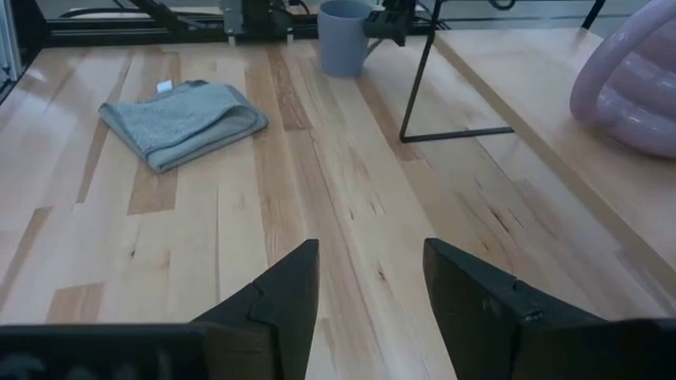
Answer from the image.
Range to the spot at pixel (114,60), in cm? That's 56.0 centimetres.
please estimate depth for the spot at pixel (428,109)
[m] It's about 0.530 metres away.
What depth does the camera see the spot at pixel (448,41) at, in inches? Looks like 13.6 inches.
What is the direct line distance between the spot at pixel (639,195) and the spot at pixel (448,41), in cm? Close to 22.0 centimetres.
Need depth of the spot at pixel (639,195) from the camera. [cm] 20.8 centimetres, roughly.
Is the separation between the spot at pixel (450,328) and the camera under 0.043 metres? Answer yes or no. no
